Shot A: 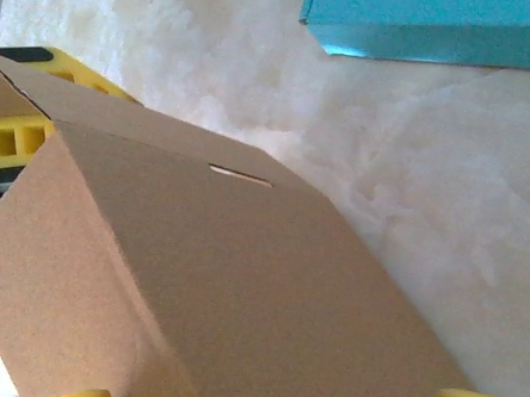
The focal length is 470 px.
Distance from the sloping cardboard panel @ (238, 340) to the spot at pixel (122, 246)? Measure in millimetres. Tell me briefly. approx 33mm
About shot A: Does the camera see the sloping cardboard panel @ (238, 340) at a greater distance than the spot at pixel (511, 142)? no
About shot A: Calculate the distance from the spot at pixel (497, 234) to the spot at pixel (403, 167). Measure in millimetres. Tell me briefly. Roughly 54mm.
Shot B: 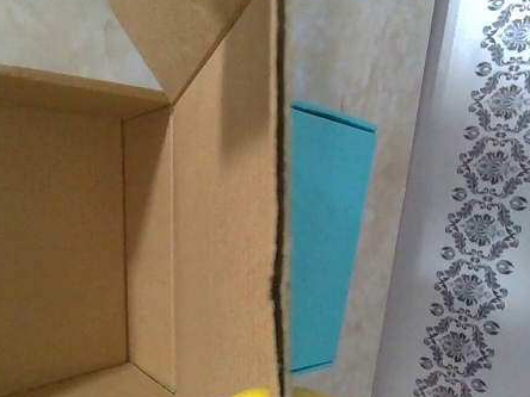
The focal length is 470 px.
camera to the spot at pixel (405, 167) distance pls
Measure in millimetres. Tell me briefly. I'd say 463mm.
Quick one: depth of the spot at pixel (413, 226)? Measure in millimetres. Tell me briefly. About 490mm from the camera.
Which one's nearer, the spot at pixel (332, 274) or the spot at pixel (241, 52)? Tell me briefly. Pretty sure it's the spot at pixel (241, 52).
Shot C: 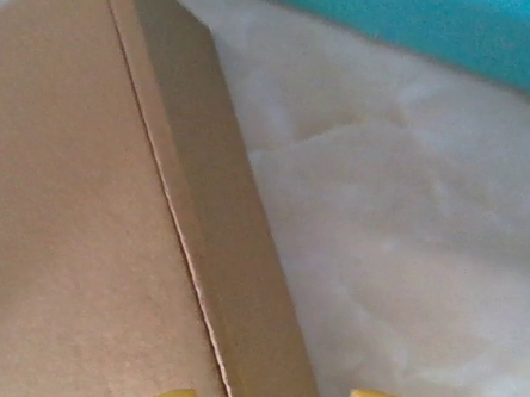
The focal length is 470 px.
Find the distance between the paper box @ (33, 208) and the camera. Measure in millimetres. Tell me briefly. It's about 111mm away.
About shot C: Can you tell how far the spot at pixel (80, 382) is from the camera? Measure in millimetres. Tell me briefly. Depth: 107mm.
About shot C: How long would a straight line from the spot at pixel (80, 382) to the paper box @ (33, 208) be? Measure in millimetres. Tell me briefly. 42mm
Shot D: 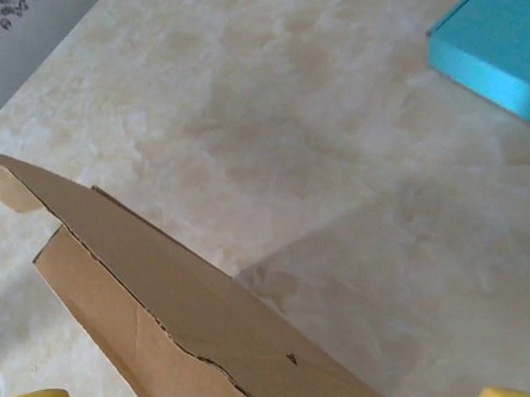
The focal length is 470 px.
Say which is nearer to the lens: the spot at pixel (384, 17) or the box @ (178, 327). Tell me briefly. The nearer one is the box @ (178, 327).
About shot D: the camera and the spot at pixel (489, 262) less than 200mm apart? no
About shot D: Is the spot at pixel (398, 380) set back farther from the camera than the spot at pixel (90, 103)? no
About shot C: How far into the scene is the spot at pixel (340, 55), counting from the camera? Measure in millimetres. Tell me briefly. The spot at pixel (340, 55) sits about 141mm away.
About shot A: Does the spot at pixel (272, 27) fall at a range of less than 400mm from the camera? yes
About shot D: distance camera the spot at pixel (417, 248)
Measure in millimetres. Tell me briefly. Roughly 317mm from the viewpoint.
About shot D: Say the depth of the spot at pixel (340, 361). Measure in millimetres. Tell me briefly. The depth is 300mm.
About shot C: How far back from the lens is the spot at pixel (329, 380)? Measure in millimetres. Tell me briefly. About 142mm.
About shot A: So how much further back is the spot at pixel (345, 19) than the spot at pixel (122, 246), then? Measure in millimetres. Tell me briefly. The spot at pixel (345, 19) sits 120mm further back.
